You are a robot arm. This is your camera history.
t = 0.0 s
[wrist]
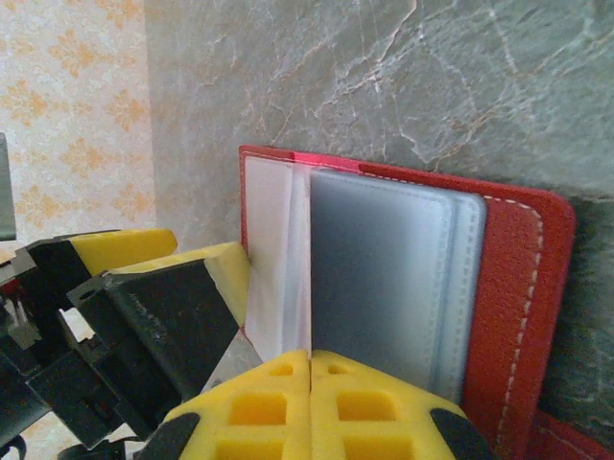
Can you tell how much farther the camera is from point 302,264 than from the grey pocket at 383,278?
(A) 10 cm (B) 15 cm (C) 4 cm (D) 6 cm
C

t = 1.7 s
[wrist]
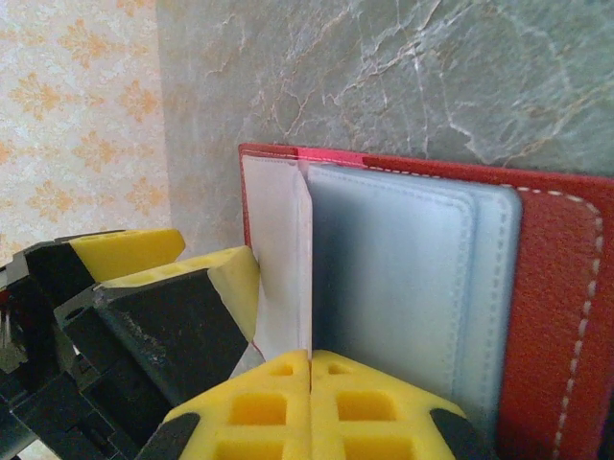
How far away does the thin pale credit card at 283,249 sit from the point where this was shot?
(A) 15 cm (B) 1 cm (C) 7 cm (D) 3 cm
A

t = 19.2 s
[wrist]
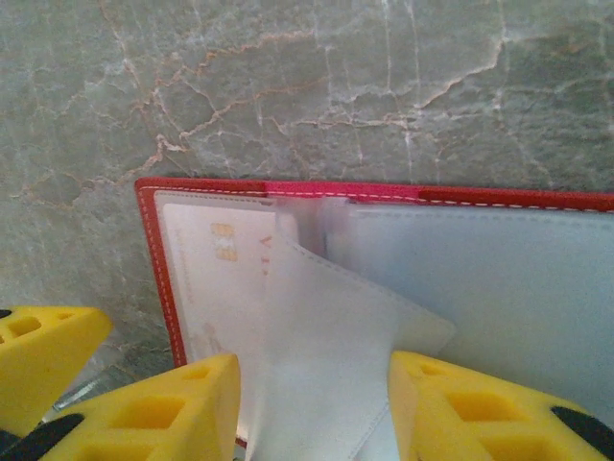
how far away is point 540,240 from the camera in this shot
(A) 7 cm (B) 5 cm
A

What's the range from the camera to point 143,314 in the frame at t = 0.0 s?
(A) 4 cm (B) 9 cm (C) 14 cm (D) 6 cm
C

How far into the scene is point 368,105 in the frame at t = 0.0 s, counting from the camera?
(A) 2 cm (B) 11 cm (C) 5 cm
B

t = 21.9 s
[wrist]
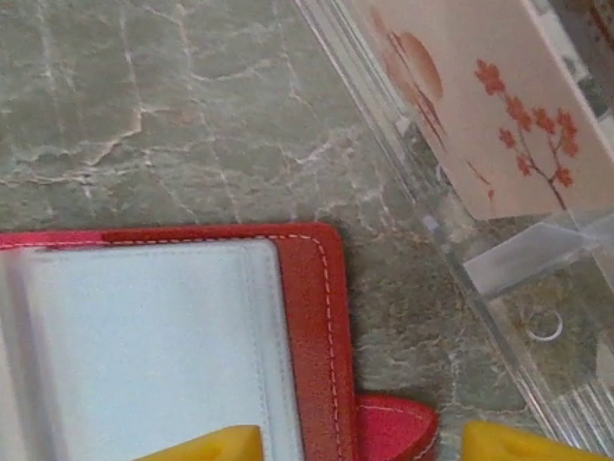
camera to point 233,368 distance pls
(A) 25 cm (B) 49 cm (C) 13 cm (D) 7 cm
C

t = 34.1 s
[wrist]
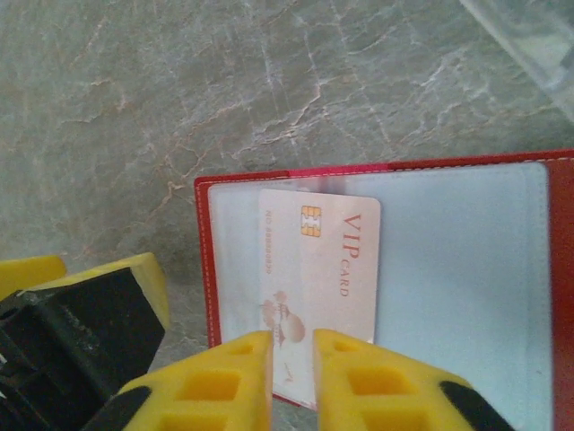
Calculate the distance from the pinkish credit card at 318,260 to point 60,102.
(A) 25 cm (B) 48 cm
A

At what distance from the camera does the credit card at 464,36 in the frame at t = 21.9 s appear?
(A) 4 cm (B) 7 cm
B

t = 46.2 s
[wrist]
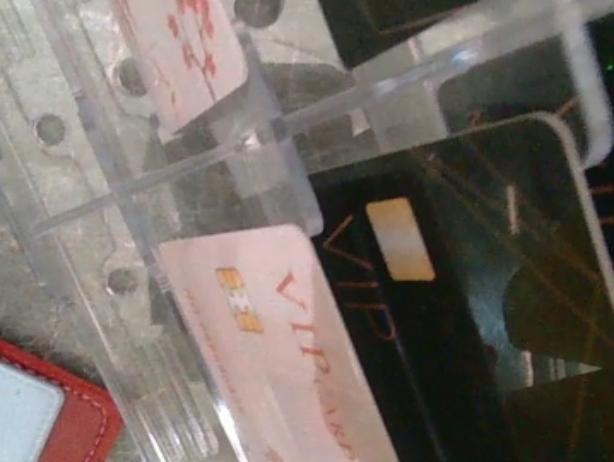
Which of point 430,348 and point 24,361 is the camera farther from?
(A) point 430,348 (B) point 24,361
B

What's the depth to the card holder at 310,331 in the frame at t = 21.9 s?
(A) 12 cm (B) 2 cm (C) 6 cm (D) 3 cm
A

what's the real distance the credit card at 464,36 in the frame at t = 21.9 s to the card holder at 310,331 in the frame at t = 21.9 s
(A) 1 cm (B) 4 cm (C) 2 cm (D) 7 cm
D

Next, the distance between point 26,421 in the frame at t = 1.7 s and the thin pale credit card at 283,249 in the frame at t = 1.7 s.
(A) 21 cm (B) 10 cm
B

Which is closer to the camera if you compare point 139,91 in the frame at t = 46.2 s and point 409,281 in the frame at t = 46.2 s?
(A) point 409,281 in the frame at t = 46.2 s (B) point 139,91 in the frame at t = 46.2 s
A

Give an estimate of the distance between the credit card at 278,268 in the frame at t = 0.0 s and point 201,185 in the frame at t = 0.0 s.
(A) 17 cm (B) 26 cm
A

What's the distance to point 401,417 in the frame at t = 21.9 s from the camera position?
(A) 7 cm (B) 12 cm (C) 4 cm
B

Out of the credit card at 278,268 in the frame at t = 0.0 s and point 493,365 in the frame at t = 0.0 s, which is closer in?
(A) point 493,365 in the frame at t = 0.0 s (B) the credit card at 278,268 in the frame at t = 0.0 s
A

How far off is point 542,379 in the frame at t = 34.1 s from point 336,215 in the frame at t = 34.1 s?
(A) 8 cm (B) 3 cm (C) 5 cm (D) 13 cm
A

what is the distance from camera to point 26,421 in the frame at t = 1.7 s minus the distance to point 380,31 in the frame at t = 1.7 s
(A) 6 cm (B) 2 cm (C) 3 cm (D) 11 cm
C

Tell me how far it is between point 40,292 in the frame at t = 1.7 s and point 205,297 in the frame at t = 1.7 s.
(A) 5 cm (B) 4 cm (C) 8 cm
C

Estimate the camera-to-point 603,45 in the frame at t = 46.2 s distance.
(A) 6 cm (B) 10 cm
A

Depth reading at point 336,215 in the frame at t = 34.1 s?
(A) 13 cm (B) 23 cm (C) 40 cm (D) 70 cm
A

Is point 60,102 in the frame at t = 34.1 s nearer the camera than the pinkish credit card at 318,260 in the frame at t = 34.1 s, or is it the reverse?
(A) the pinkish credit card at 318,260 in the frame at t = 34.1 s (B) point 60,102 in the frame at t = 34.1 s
A

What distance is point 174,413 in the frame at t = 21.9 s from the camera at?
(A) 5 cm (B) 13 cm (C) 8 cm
B

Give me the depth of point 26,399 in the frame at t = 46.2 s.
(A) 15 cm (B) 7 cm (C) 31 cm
A

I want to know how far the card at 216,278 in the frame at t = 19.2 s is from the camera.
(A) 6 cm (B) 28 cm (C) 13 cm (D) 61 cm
C

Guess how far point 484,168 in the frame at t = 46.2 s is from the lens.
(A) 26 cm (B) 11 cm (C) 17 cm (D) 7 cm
D

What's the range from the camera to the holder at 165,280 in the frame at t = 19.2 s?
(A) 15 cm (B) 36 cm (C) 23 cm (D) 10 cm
A

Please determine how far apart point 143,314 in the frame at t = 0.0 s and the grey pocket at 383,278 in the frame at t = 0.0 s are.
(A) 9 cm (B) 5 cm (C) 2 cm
A

